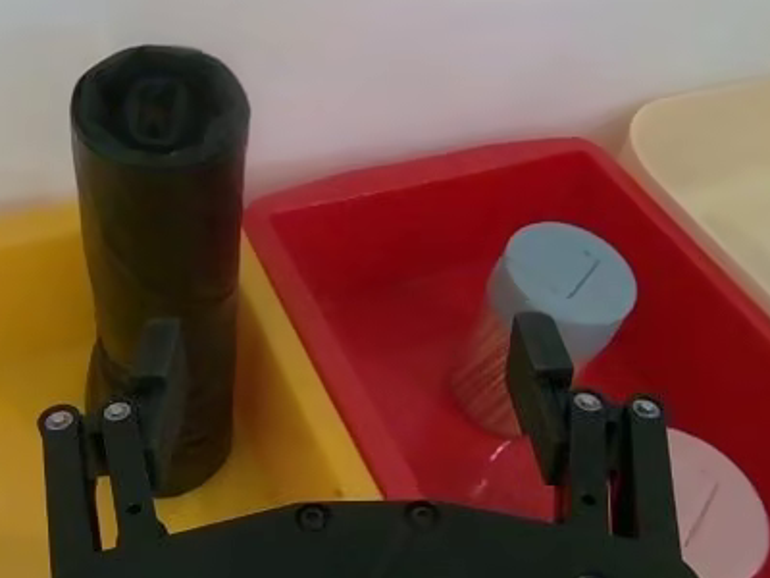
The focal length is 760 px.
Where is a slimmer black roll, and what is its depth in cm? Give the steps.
Pixel: (164, 249)
Edges: (89, 271), (239, 271)
Size in the image = 239 - 89 = 150 px
Real size ≈ 4.1 cm
Depth = focal length × real size / size in the image = 760 × 4.1 / 150 = 20.8 cm
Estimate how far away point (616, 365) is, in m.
0.370
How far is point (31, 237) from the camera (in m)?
0.270
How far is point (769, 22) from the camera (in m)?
0.400
